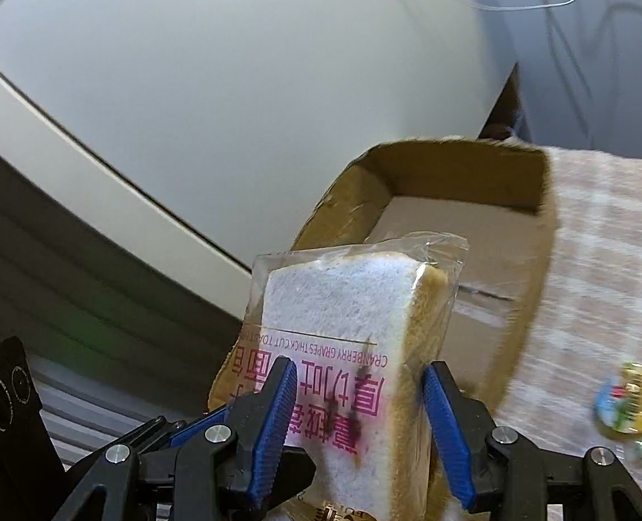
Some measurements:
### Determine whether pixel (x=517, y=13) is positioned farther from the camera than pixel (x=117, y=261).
Yes

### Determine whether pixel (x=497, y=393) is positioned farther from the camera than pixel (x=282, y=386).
Yes

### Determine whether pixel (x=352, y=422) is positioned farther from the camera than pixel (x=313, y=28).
No

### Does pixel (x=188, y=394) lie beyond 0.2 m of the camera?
Yes

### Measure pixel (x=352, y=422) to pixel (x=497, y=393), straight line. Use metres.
0.113 m

